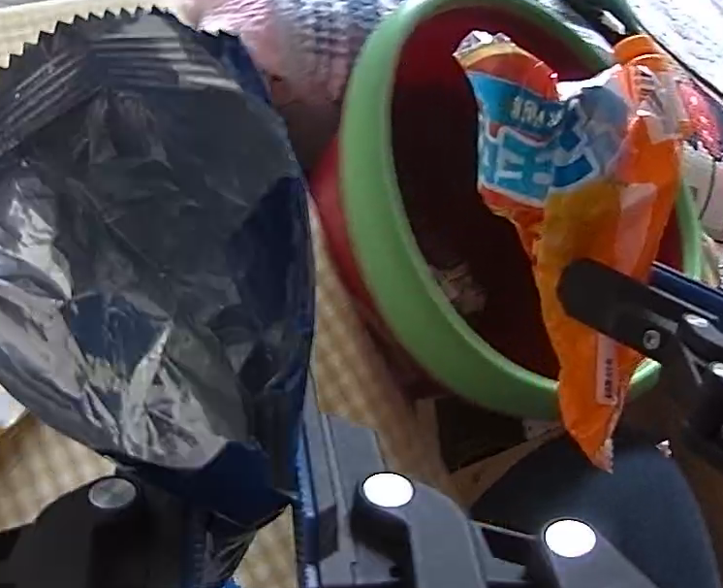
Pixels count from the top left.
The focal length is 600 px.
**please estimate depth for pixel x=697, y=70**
0.77 m

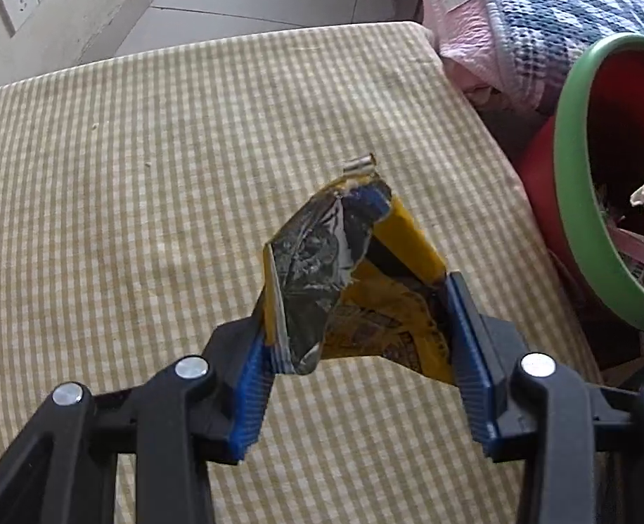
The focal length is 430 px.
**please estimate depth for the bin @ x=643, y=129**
0.34 m

